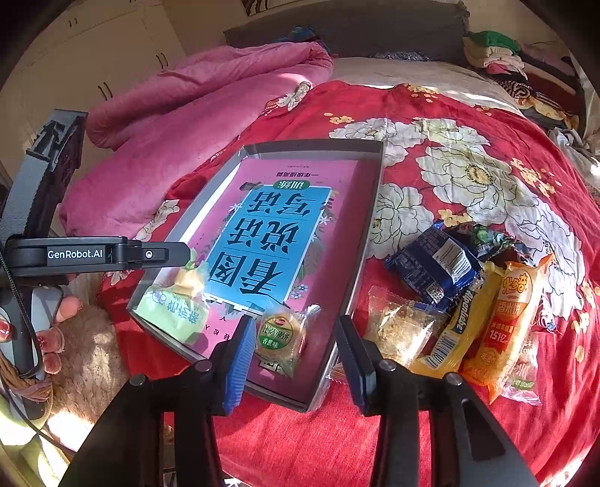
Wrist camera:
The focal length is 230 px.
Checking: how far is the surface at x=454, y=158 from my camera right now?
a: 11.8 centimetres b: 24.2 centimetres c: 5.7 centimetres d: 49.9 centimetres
b
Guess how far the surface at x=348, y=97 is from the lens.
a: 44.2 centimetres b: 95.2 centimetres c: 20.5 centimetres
a
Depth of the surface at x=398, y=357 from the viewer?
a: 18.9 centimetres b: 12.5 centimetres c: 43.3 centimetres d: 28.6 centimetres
b
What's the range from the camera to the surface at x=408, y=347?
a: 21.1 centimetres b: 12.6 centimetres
b
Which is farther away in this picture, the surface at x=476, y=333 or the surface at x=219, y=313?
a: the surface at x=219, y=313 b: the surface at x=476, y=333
a
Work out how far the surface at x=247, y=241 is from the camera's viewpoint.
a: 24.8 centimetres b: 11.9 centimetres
a
